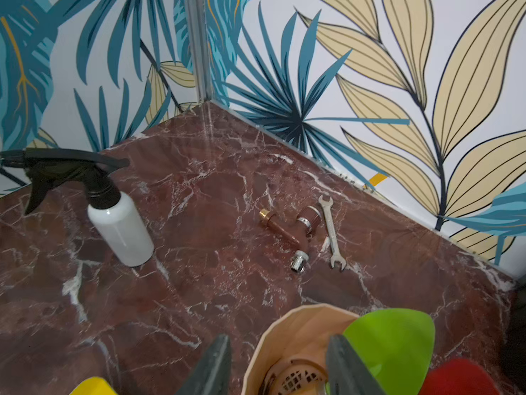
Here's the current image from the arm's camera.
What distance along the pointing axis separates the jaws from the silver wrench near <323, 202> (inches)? Around 14.2 in forward.
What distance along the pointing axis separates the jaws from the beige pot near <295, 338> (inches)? Around 4.8 in forward.
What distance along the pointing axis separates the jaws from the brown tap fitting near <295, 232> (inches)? Around 10.9 in forward.
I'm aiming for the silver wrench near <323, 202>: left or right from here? My answer: right.
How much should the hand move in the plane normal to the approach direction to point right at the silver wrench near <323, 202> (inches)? In the end effector's frame, pointing the fingers straight at the silver wrench near <323, 202> calls for a shift of 3.3 in right and 4.2 in down.
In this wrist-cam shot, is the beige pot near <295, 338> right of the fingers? Yes
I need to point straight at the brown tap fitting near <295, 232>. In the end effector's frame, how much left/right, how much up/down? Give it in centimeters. Move the gripper 2.5 cm right and 12.0 cm down.
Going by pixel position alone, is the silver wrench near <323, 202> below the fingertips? No.
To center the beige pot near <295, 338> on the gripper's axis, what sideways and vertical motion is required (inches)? The in-plane displacement from the gripper axis to the beige pot near <295, 338> amounts to 0.7 in right and 6.2 in down.
